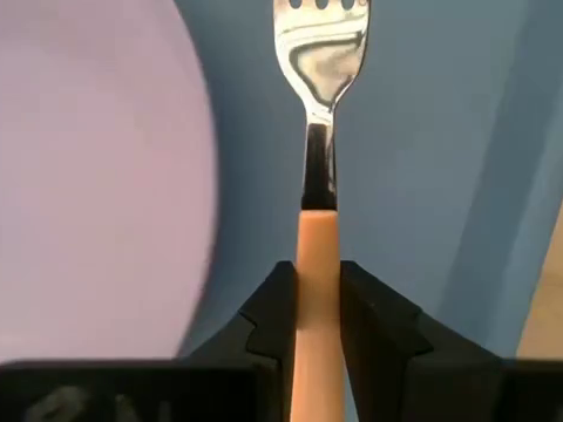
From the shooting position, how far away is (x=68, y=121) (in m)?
0.187

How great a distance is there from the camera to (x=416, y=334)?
64mm

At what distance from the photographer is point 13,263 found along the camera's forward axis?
192 millimetres

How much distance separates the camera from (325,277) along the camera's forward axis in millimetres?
93

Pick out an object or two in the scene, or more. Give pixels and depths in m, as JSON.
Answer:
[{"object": "fork", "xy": [317, 70], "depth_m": 0.095}]

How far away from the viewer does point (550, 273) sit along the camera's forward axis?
5.45 inches

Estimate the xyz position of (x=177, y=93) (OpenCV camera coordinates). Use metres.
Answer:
(-0.047, -0.054, 0.172)

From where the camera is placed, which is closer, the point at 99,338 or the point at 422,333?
the point at 422,333

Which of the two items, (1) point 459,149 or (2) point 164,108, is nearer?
(1) point 459,149

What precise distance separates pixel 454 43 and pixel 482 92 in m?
0.022

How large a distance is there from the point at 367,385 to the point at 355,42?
0.079 m

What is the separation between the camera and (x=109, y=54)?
0.596 ft

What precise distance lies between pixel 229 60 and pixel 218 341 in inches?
5.41

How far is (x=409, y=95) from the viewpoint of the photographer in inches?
5.85

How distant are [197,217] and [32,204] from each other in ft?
0.304

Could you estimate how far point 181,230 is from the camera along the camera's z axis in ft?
0.562

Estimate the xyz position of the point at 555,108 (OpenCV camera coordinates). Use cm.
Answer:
(9.7, -3.6, 13.2)

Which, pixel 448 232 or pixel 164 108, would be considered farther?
pixel 164 108
